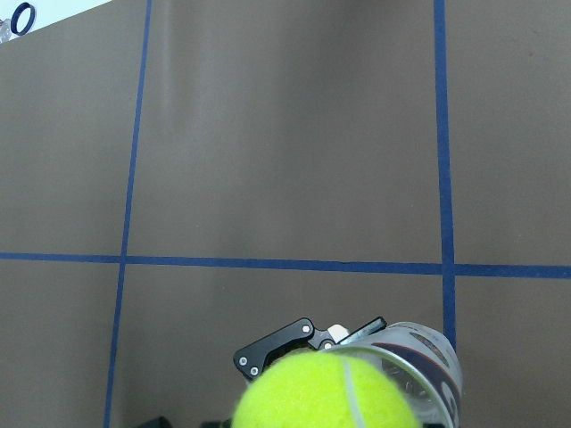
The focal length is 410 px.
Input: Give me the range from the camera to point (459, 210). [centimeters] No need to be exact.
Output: 36 centimeters
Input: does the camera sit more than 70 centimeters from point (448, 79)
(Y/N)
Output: N
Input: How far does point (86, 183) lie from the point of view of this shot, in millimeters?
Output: 602 millimeters
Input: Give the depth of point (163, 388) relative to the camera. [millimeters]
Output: 481 millimeters
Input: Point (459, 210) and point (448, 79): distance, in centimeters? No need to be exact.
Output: 12 centimeters
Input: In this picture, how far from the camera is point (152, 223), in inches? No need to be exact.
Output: 21 inches
